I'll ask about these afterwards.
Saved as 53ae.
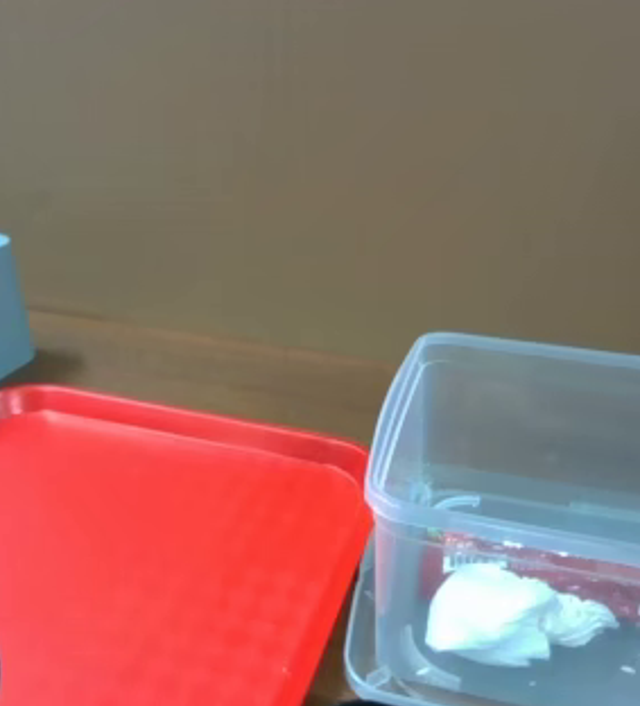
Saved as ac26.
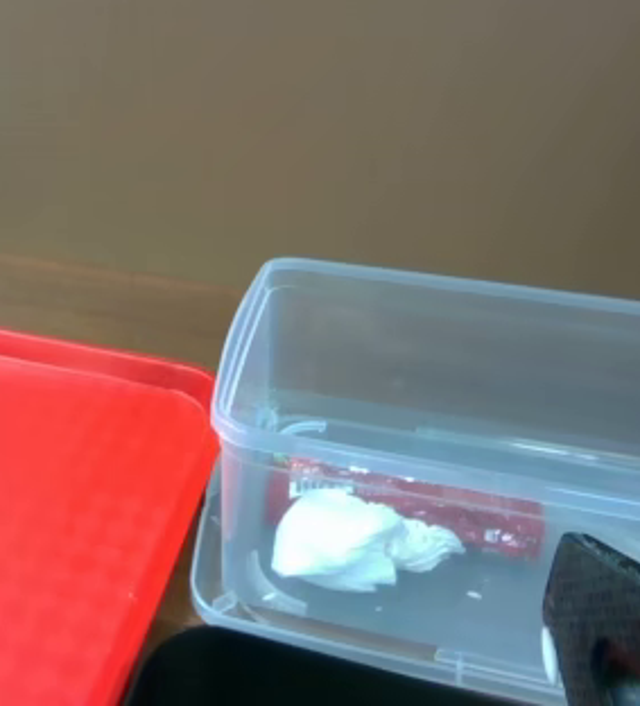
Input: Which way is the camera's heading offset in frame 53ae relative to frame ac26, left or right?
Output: left
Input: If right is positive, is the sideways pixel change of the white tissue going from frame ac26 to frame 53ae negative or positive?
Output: positive
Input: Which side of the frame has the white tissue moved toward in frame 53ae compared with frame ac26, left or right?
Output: right
